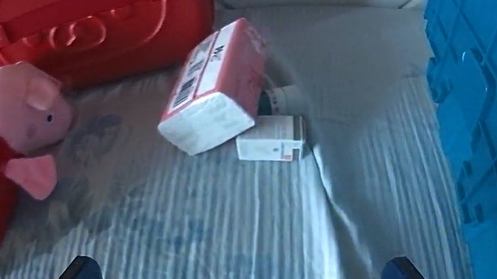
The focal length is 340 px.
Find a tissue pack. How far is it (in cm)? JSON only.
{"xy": [216, 88], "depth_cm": 26.0}
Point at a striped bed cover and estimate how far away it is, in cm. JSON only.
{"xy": [227, 225], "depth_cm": 28.7}
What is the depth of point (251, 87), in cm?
28.9
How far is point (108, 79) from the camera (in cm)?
37.9
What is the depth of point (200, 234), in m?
0.28
